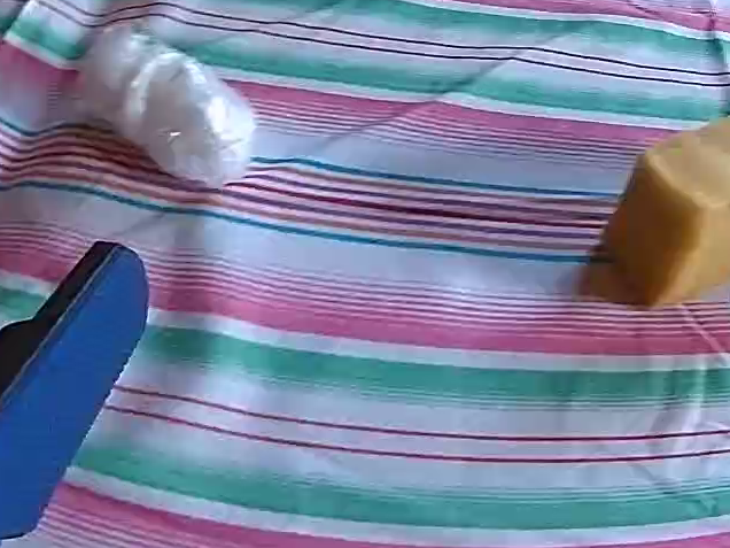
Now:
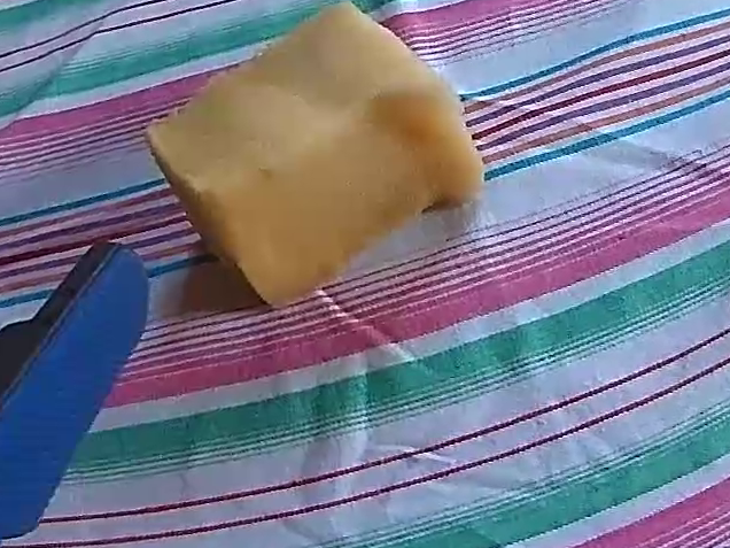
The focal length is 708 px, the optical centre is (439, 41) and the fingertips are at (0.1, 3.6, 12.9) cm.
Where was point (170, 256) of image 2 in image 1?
[570, 250]
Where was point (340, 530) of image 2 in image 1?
[671, 476]
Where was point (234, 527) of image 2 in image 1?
[592, 462]
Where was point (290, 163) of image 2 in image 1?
out of view
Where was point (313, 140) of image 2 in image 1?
out of view
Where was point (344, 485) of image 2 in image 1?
[680, 444]
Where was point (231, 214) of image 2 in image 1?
[704, 229]
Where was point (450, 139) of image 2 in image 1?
out of view
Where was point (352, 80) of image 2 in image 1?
out of view
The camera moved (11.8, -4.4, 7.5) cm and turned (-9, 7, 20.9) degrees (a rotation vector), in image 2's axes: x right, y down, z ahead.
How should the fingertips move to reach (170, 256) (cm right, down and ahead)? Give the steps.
Same point in image 1: (570, 250)
Lens distortion: too large to triangulate
Depth by eye ~ 19.6 cm
Right of the camera ~ -8.1 cm
Down from the camera ~ 6.5 cm
From the fingertips = (right, down, depth) - fingertips = (-8.1, 6.5, 19.6) - (0.1, 3.6, 12.9) = (-8.2, 2.9, 6.7) cm
Between the fingers? no
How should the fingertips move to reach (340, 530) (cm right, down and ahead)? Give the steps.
Same point in image 1: (671, 476)
Lens distortion: too large to triangulate
Depth by eye ~ 14.6 cm
Right of the camera ~ -2.5 cm
Down from the camera ~ 12.3 cm
From the fingertips = (right, down, depth) - fingertips = (-2.5, 12.3, 14.6) - (0.1, 3.6, 12.9) = (-2.6, 8.7, 1.7) cm
Between the fingers? no
